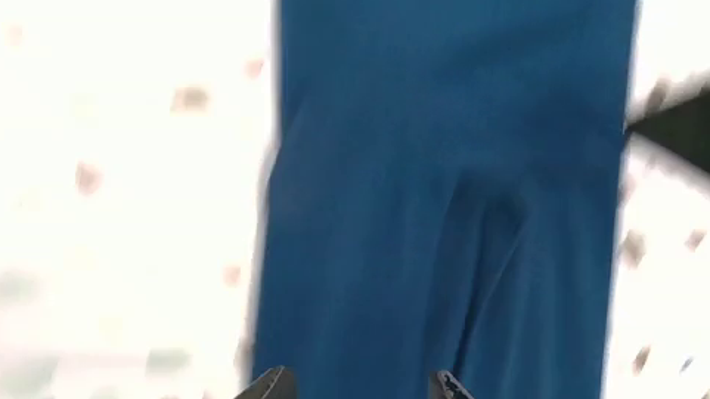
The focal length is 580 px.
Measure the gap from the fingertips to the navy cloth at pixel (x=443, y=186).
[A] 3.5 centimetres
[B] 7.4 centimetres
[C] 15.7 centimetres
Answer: [C]
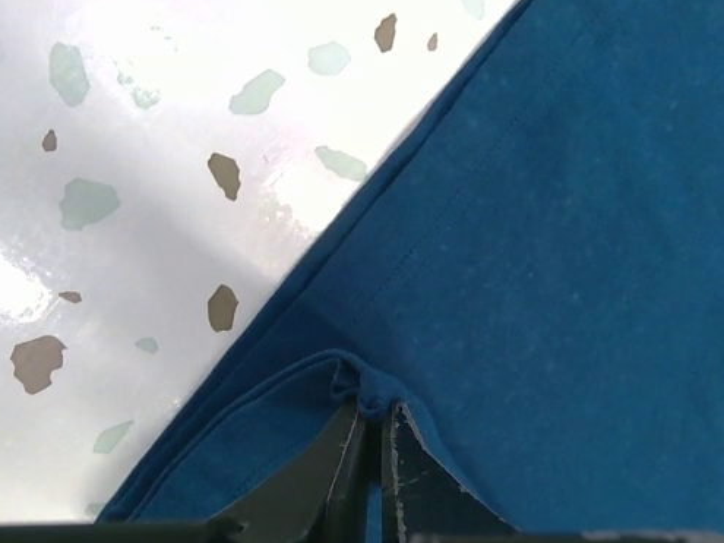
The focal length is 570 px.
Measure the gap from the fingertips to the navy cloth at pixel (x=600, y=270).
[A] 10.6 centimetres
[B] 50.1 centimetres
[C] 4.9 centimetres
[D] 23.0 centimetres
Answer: [A]
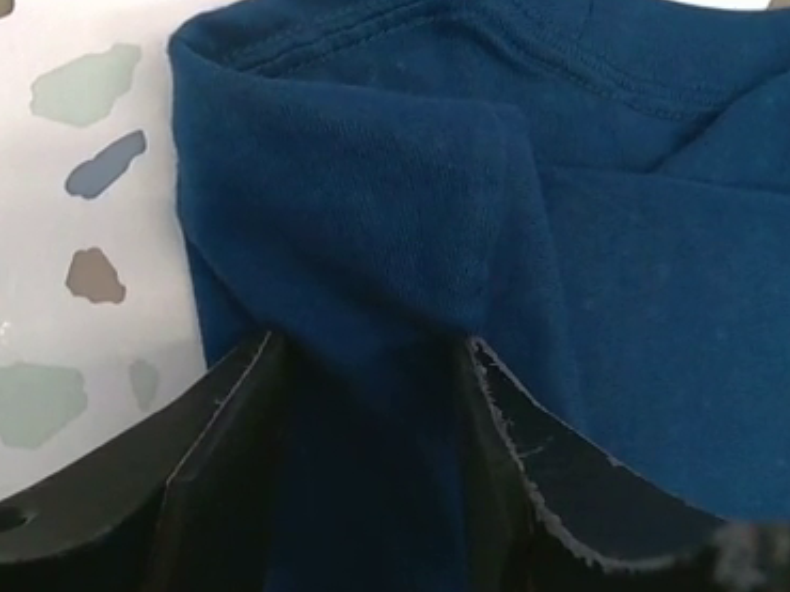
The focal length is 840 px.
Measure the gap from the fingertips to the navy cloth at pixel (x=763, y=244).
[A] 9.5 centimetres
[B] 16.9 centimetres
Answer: [A]
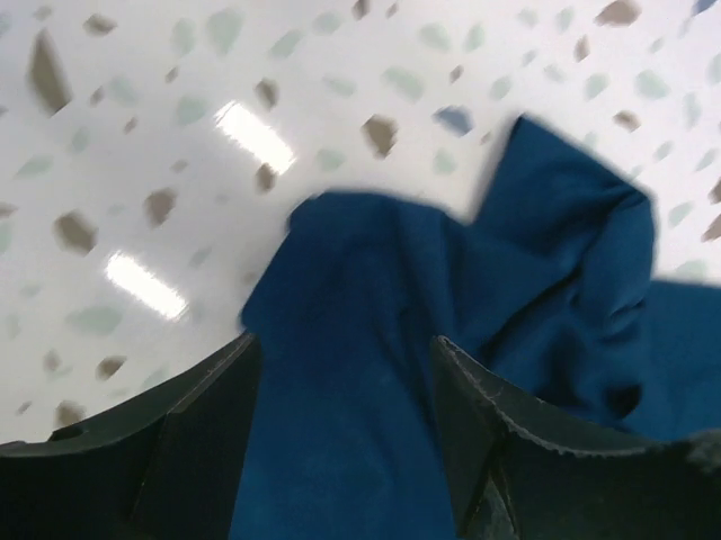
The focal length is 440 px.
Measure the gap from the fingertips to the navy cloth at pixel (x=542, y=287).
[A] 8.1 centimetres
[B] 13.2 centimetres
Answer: [B]
